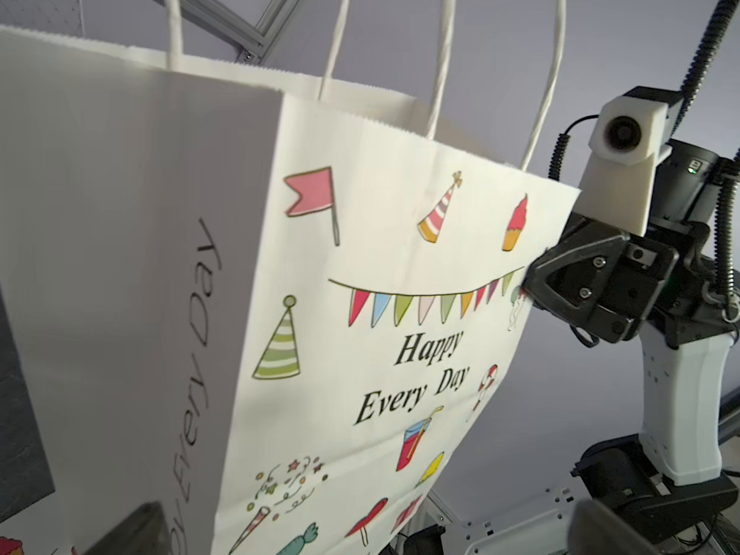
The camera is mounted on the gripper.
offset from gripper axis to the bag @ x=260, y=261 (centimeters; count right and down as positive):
(-2.2, -5.3)
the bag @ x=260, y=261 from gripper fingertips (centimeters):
6.1
